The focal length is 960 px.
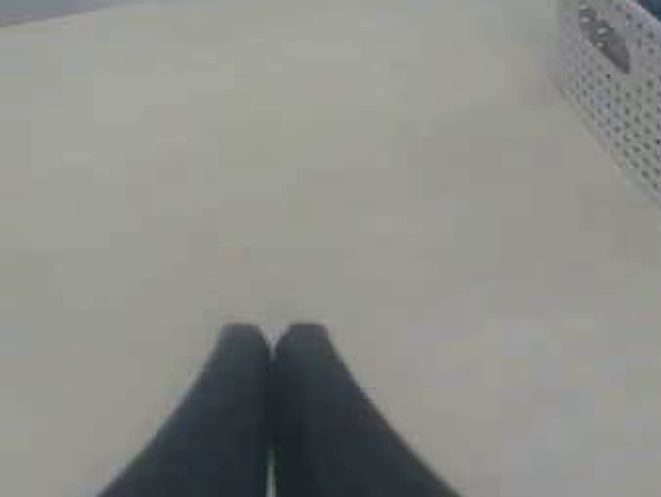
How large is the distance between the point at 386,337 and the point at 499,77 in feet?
0.721

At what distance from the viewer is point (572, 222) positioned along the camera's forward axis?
1.444ft

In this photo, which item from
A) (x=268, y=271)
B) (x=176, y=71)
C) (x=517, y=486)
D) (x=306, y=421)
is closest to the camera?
(x=306, y=421)

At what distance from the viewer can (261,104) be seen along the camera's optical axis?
55.8cm

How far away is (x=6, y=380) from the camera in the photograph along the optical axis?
0.398 meters

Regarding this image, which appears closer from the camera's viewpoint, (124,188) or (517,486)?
(517,486)

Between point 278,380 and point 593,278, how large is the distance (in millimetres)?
329

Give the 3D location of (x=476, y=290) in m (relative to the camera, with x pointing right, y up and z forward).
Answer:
(0.061, -0.017, 0.411)

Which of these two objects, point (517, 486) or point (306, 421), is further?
point (517, 486)

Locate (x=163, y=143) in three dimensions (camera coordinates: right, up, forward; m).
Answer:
(-0.094, 0.059, 0.534)

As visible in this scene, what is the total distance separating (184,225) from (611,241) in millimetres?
197

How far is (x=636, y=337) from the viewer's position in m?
0.381

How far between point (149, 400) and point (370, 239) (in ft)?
0.417

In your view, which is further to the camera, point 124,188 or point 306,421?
point 124,188

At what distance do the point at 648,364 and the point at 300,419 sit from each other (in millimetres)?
302

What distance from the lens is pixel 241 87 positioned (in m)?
0.578

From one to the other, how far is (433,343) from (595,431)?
0.070 metres

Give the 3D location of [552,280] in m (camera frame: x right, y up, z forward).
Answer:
(0.092, -0.013, 0.412)

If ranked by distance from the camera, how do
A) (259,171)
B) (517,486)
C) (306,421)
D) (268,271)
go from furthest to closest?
(259,171) → (268,271) → (517,486) → (306,421)

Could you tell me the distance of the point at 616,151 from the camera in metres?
0.465

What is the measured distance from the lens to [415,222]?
45.3 cm

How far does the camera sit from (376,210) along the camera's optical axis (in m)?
0.463

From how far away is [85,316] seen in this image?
1.395ft
